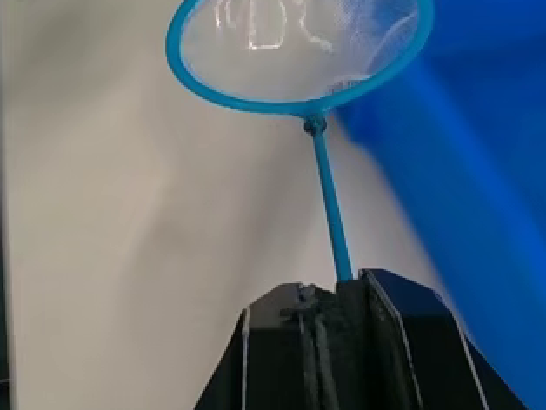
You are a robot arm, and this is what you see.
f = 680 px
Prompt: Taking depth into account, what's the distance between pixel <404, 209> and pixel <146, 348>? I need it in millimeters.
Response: 124mm

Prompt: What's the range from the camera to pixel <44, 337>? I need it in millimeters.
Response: 273mm

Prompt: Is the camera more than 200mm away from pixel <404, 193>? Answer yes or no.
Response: Yes

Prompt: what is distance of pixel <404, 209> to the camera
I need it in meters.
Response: 0.298m

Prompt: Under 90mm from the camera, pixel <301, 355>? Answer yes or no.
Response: Yes

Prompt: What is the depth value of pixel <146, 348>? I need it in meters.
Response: 0.270m

